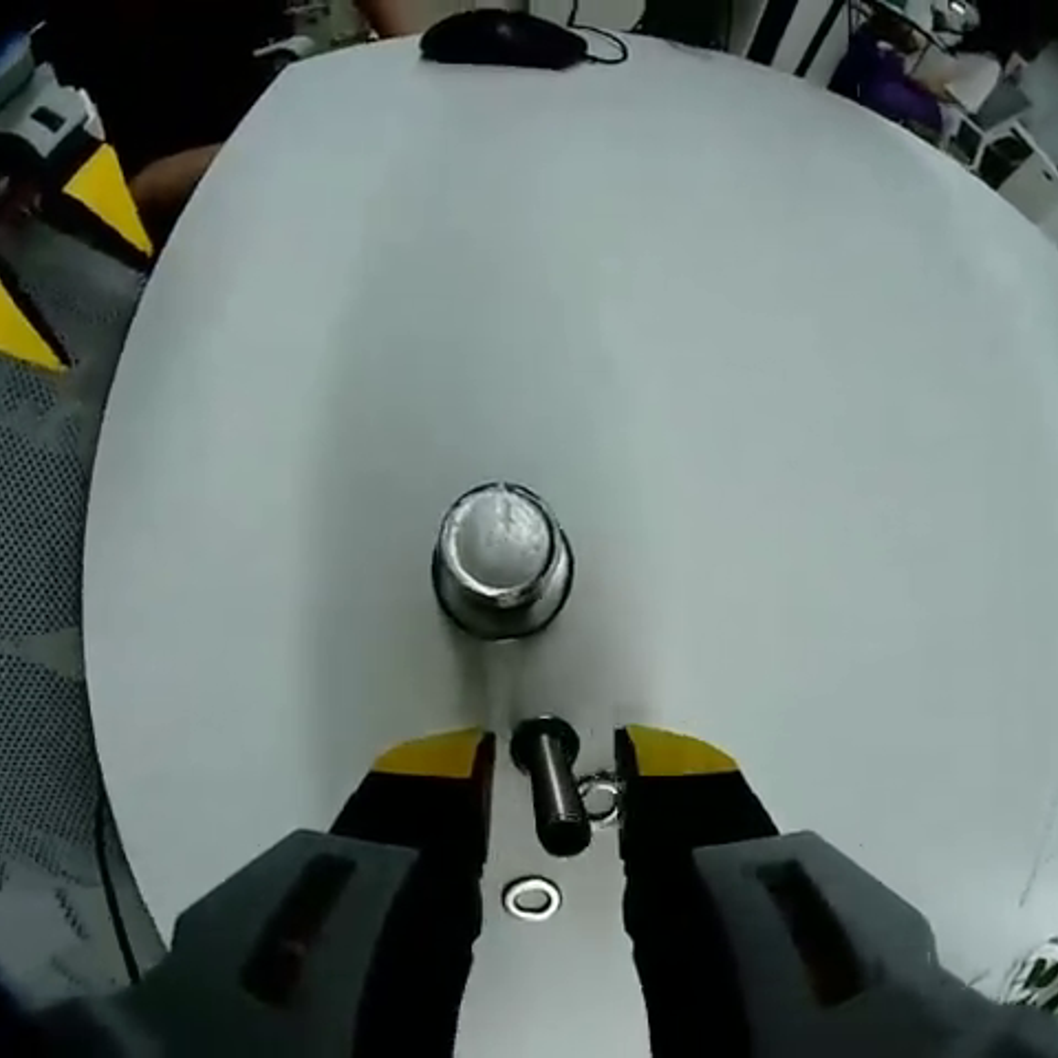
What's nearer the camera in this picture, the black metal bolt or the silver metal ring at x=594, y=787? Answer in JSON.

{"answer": "black metal bolt"}

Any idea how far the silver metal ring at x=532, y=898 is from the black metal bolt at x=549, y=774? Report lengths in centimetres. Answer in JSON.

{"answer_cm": 7.3}

